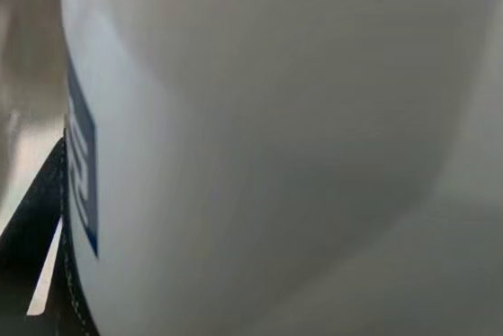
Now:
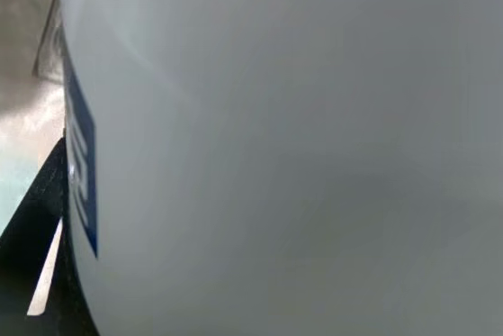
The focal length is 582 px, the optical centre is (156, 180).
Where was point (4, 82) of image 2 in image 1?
[56, 93]
